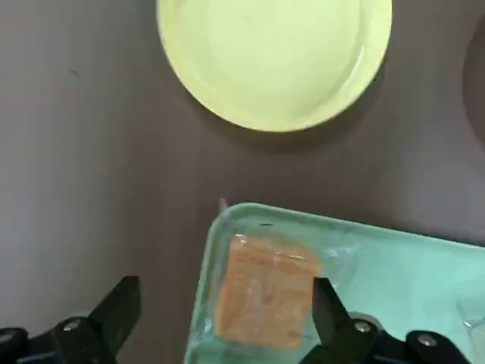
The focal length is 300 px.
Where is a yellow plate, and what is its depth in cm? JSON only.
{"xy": [273, 54], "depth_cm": 24.8}
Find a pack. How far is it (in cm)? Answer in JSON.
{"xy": [265, 291], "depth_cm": 21.8}
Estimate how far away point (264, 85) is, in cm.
25.0
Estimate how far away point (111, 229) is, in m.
0.26
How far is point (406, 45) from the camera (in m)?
0.26
